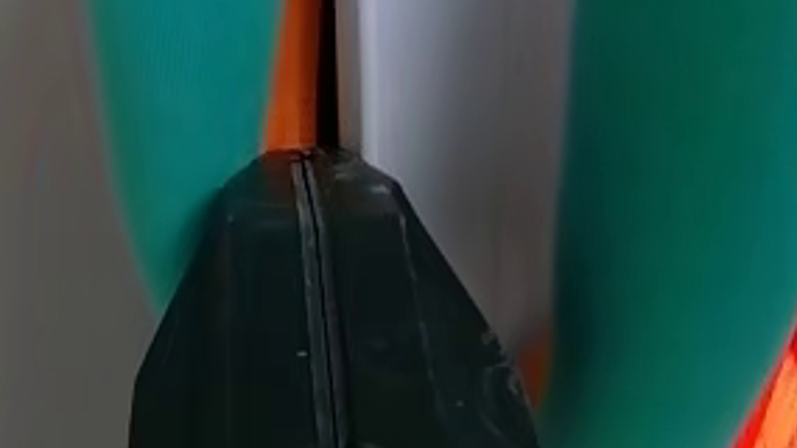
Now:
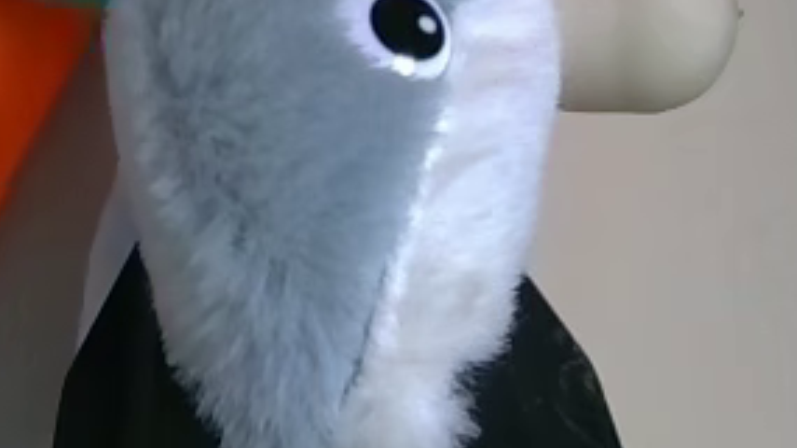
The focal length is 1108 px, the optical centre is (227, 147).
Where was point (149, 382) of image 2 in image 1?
on the gripper
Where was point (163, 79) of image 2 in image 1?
out of view
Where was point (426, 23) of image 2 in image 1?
out of view
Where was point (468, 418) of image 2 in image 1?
moved
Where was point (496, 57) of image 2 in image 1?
out of view
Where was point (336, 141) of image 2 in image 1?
out of view
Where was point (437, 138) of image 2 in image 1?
out of view
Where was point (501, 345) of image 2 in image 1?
on the gripper
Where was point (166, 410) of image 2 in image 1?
on the gripper
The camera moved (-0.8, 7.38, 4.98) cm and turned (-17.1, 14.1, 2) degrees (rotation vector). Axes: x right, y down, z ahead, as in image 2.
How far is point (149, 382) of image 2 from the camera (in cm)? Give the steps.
Same point in image 1: it moves with the camera, so can't triangulate
Depth by eye ≈ 8.3 cm
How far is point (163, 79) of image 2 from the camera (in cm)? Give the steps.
Same point in image 1: out of view, so can't triangulate
Depth by eye ≈ 9.1 cm
